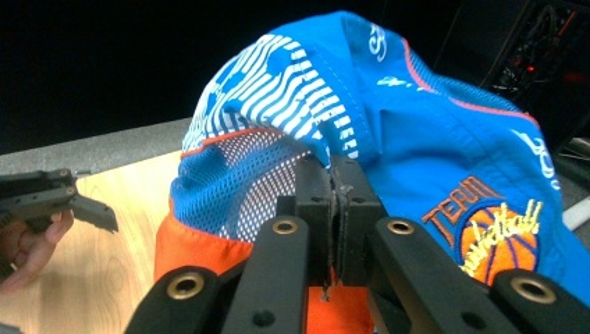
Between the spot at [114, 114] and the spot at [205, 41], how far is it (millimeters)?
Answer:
That's roughly 471 mm.
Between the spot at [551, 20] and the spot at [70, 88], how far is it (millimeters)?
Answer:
That's roughly 2133 mm.
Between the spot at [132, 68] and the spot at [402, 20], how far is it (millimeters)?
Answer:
That's roughly 1112 mm.
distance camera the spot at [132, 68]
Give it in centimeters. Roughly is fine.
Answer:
Around 111 cm.
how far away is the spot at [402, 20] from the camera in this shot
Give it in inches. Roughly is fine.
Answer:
Its depth is about 51 in.
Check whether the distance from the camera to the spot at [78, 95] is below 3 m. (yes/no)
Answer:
yes
